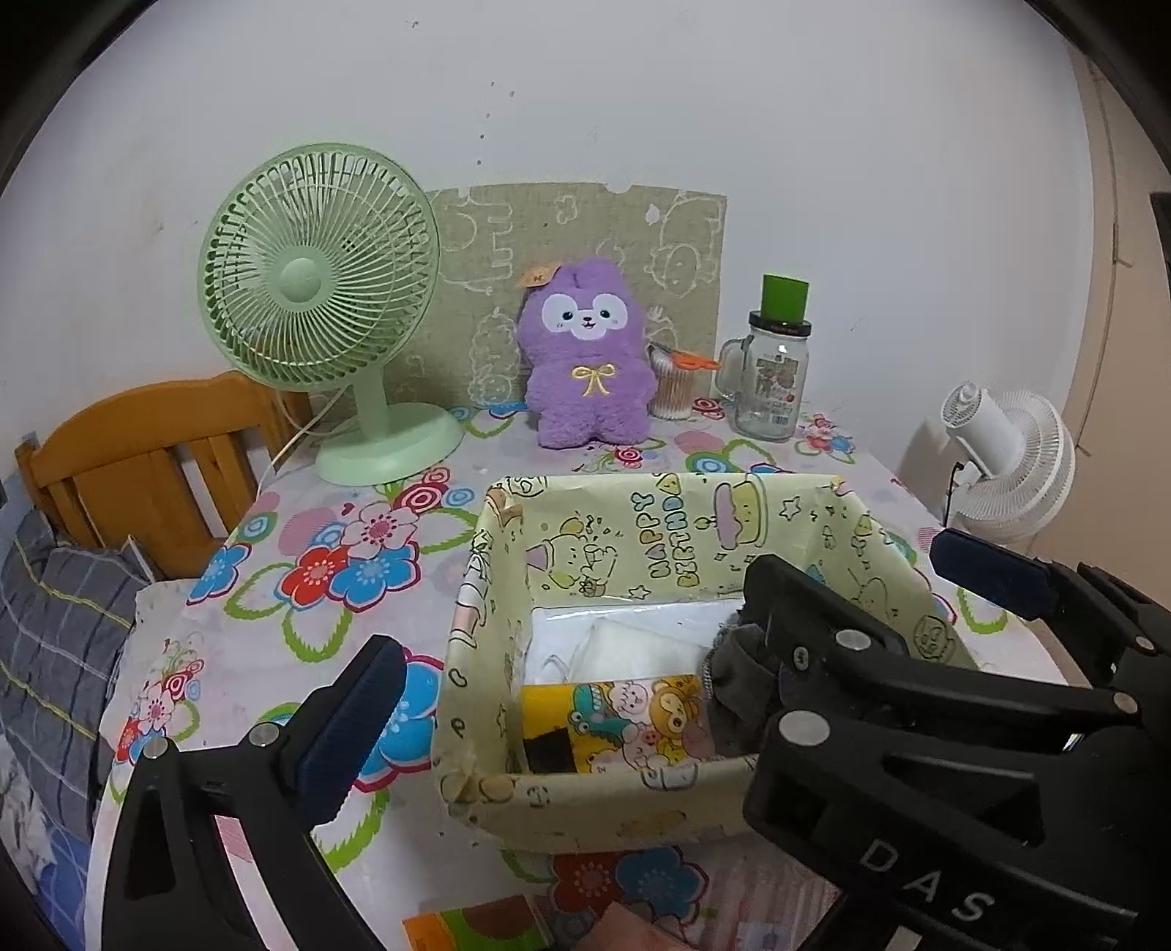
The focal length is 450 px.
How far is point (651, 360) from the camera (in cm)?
51.0
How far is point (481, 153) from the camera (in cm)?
38.7
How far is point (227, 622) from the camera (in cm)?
25.1
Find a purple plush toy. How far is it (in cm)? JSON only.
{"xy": [586, 359], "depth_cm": 43.3}
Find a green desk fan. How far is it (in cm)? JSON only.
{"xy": [323, 293], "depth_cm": 26.6}
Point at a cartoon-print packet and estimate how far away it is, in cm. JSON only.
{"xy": [623, 725], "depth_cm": 16.1}
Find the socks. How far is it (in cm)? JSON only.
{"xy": [740, 674], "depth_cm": 16.8}
